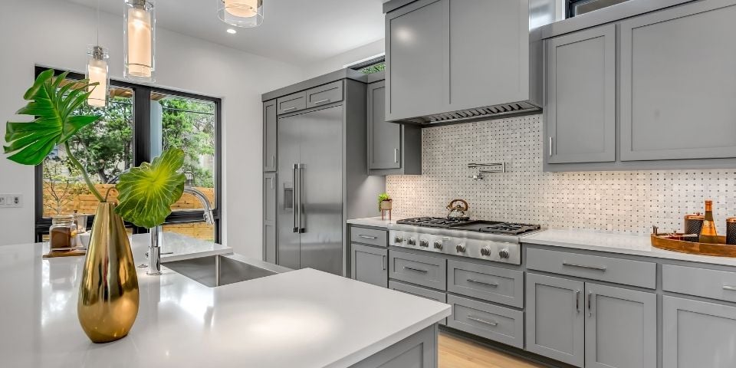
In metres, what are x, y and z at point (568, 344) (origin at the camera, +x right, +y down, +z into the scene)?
(1.25, 1.00, 2.35)

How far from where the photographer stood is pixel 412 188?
390 cm

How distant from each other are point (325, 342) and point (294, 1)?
10.7 ft

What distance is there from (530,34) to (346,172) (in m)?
1.94

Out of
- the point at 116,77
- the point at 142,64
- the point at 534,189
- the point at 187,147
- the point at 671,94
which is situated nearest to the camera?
the point at 142,64

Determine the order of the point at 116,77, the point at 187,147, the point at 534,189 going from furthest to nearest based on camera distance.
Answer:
the point at 187,147, the point at 116,77, the point at 534,189

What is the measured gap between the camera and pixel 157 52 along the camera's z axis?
3828 mm

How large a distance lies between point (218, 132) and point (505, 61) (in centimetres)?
334

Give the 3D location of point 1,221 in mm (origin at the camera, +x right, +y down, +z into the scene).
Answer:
(-2939, 299, 3041)

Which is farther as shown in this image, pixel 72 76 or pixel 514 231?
pixel 72 76

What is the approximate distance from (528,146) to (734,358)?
1.74m

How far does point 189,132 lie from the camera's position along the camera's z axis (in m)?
4.29

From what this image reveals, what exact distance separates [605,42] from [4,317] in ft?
10.3

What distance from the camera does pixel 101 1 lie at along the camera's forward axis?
3.32 meters

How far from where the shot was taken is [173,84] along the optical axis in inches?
157

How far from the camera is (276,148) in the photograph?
4555mm

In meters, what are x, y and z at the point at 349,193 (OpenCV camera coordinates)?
(-0.18, 0.09, 3.71)

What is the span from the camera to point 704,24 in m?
2.10

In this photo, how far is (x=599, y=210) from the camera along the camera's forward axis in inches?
107

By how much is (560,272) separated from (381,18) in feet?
9.09

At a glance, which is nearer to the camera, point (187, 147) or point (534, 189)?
point (534, 189)

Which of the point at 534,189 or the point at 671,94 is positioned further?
the point at 534,189

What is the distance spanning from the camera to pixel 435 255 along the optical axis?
2980 mm
